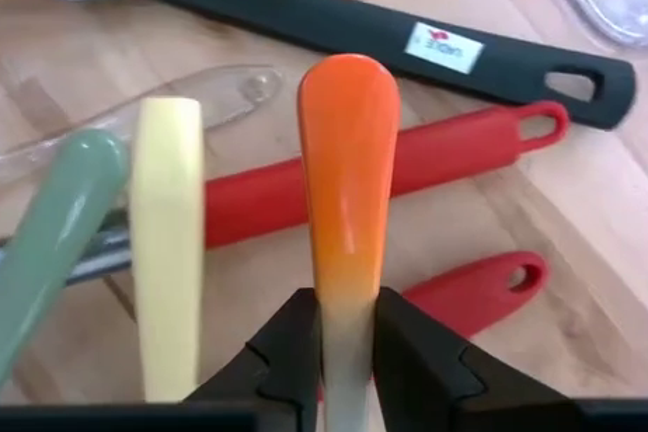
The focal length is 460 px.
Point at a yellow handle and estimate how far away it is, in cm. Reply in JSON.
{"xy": [167, 150], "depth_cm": 11.7}
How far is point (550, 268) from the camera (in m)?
0.16
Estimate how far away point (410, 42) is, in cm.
15.4
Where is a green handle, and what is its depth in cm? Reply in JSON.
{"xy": [75, 201], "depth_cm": 12.2}
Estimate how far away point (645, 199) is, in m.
0.17
